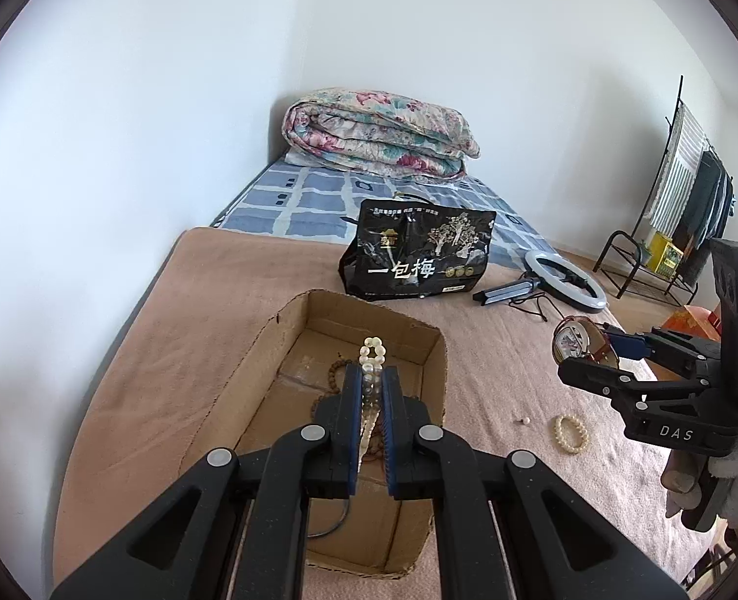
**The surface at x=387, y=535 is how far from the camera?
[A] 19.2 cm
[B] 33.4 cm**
A

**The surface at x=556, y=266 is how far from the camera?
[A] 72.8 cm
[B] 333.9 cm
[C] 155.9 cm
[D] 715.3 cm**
A

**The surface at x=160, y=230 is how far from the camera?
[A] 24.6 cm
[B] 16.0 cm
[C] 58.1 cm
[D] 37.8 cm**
D

